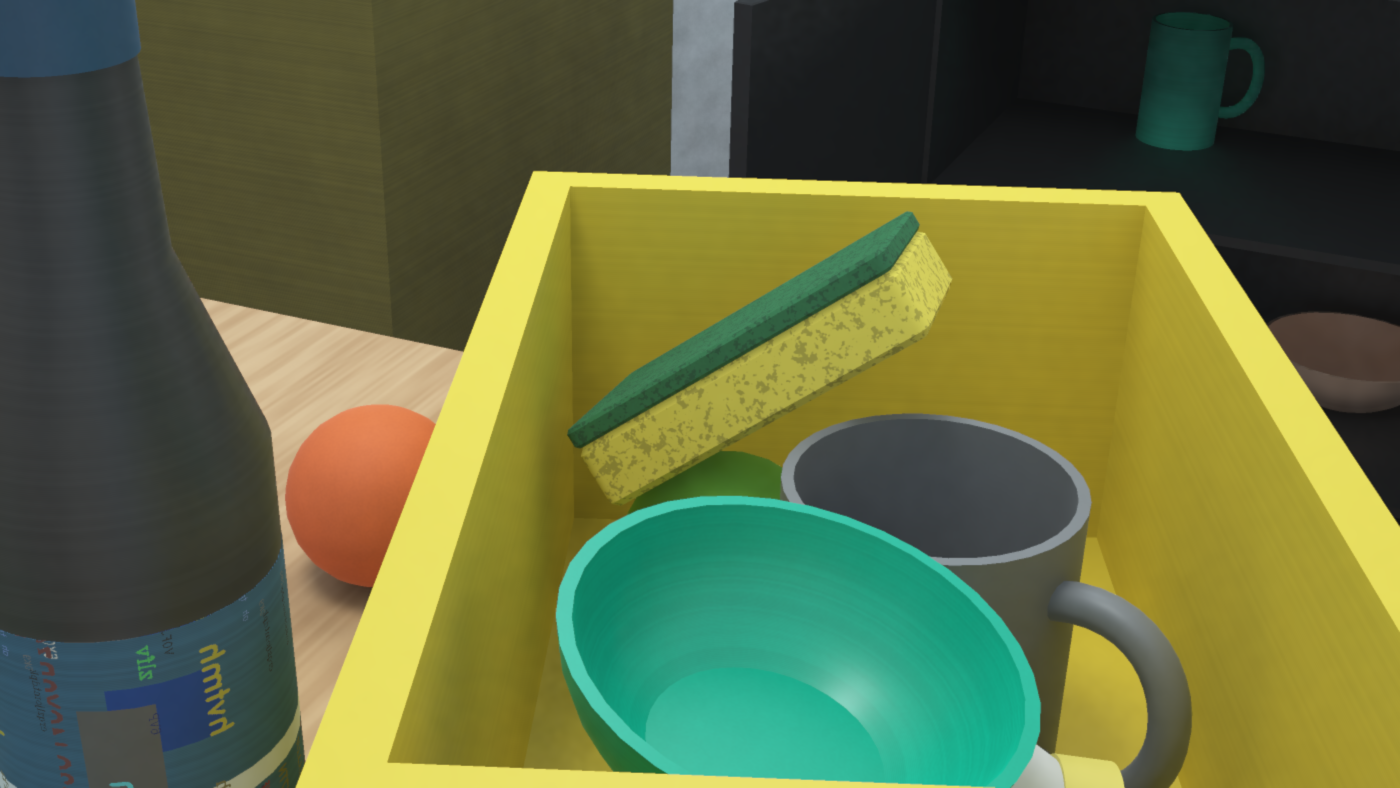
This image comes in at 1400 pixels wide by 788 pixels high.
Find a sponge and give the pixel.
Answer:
(765, 360)

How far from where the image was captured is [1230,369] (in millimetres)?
413

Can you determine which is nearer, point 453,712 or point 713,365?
point 453,712

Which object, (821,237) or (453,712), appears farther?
(821,237)

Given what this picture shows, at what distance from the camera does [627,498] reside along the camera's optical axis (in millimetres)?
453

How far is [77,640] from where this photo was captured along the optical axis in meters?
0.299

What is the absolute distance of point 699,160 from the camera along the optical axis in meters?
3.184

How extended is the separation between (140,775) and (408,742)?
0.216 feet

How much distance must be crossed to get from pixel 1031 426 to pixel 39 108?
1.142 ft

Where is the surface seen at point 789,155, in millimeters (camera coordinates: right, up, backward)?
(63, 167, -1173)

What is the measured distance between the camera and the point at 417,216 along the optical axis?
4.600 ft

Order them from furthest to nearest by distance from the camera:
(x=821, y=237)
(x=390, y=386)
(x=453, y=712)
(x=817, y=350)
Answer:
(x=390, y=386)
(x=821, y=237)
(x=817, y=350)
(x=453, y=712)

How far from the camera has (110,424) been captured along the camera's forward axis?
28.9 centimetres

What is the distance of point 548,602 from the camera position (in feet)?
1.614

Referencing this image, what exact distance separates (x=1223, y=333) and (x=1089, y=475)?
133 millimetres

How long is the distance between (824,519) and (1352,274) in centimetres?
132.4

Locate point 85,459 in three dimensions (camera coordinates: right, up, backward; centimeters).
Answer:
(-10.6, -1.1, -28.8)

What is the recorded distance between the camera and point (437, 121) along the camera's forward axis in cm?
140.3
